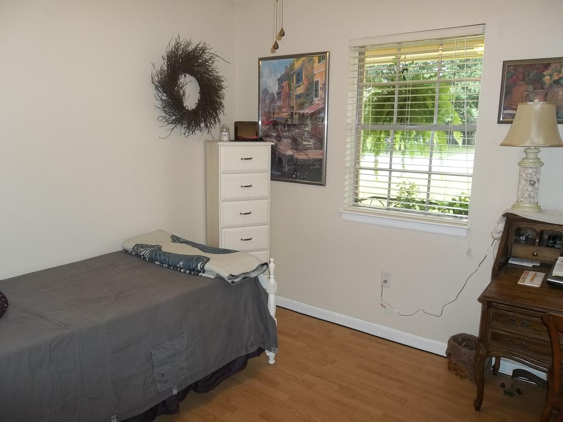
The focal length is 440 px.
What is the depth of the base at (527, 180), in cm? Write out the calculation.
Endpoints: (531, 147), (526, 211)
Actual span ~ 32.7 cm
Apparent span = sqrt((531 - 526)**2 + (211 - 147)**2) = 64 px
Distance = focal length * actual span / apparent span = 440 * 32.7 / 64 = 224.8 cm
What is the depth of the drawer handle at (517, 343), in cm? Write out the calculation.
Endpoints: (505, 341), (529, 346)
Actual span ~ 11.6 cm
Apparent span = sqrt((529 - 505)**2 + (346 - 341)**2) = 25 px
Distance = focal length * actual span / apparent span = 440 * 11.6 / 25 = 204.2 cm
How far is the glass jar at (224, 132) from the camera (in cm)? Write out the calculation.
Endpoints: (224, 124), (224, 141)
Actual span ~ 12.1 cm
Apparent span = 141 - 124 = 17 px
Distance = focal length * actual span / apparent span = 440 * 12.1 / 17 = 313.2 cm
